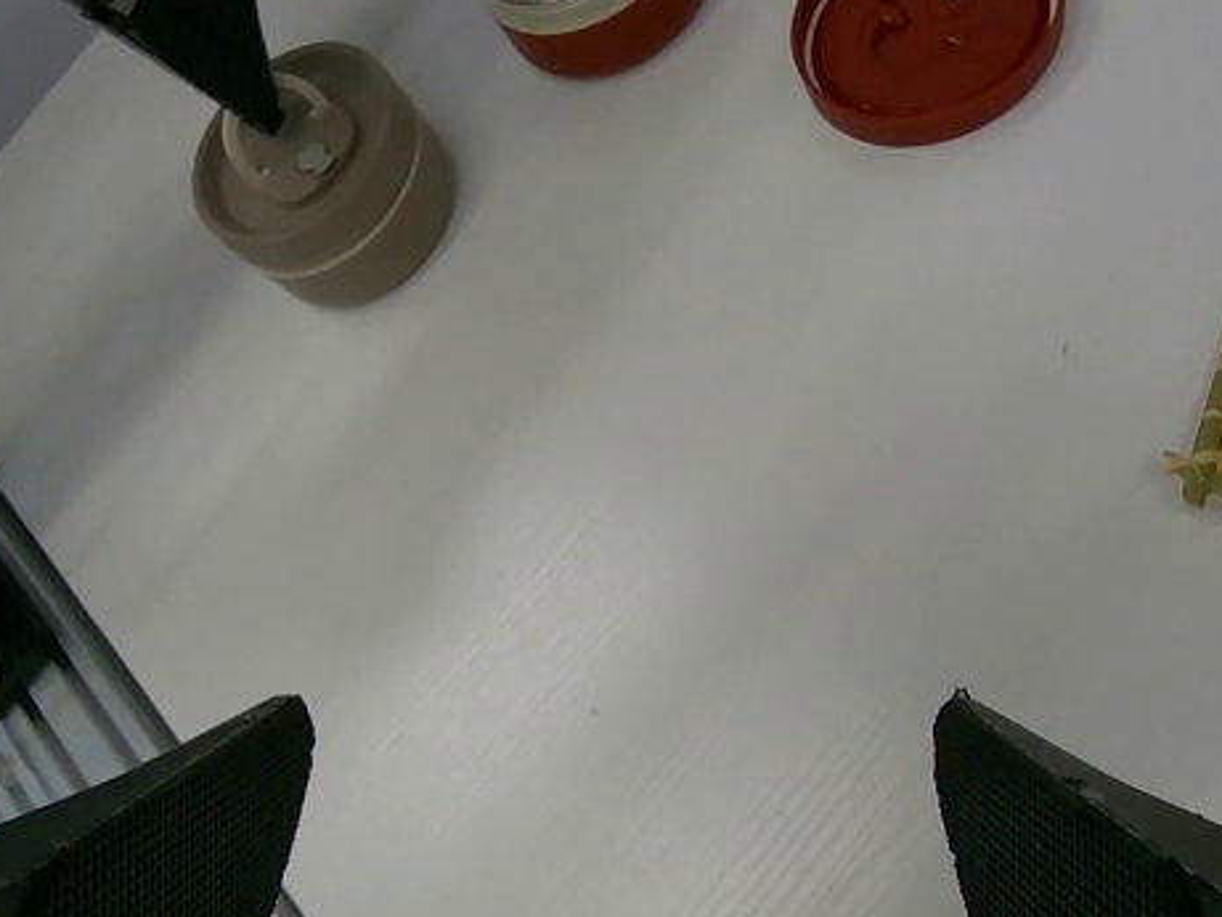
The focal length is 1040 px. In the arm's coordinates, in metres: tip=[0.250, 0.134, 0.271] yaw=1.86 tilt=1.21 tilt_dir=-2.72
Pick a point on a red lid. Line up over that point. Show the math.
Red lid: pixel (926, 27)
Spot straight below the gripper: (860, 832)
Error right in the picture ≈ 0.053 m
Error up in the picture ≈ 0.346 m
Picture right, in the arm's axes = (cos(yaw), sin(yaw)) = (cos(1.86), sin(1.86)) = (-0.285, 0.958)
Picture up, in the arm's axes = (-sin(yaw), cos(yaw)) = (-0.958, -0.285)
Move = error right × picture right + error up × picture up = 0.053 × (-0.285, 0.958) + 0.346 × (-0.958, -0.285) = (-0.347, -0.048) m
Target = tip + move = (0.250, 0.134) + (-0.347, -0.048) = (-0.097, 0.086) m
Distance to move = √((-0.347)² + (-0.048)²) = 0.350 m
Already lined up (within 0.02 m)? 0.350 ≥ 0.02, so no
